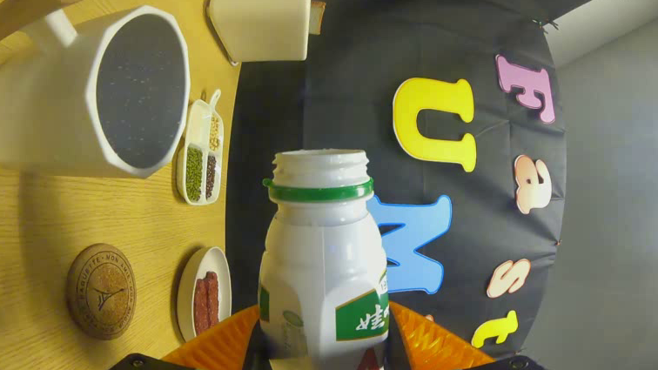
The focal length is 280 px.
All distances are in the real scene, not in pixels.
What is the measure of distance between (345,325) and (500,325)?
48.02 inches

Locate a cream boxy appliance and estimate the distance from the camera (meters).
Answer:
(263, 16), 0.434 meters

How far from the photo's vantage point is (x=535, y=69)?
40.11 inches

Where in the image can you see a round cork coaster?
[100,292]

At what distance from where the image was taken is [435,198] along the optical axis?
871 mm

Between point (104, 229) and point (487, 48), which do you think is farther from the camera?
point (487, 48)

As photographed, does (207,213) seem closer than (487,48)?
Yes

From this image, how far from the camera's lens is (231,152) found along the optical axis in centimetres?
79.4

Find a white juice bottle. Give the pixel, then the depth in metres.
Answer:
(322, 279), 0.095 metres

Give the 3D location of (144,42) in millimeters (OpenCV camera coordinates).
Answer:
(-74, -66, 82)

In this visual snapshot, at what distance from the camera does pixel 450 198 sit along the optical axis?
2.883 ft

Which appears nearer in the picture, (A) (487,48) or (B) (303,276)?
(B) (303,276)

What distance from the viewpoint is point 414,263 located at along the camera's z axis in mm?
837

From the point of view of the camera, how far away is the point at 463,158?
90.6cm

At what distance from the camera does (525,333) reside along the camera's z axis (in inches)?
36.40

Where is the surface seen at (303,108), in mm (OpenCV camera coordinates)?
(-78, -267, 838)

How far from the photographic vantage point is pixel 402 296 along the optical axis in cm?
82.4

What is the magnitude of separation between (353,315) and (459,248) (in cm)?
90.2

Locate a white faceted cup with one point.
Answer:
[73, 100]

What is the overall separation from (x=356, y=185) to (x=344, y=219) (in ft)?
0.048

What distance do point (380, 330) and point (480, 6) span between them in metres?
1.536
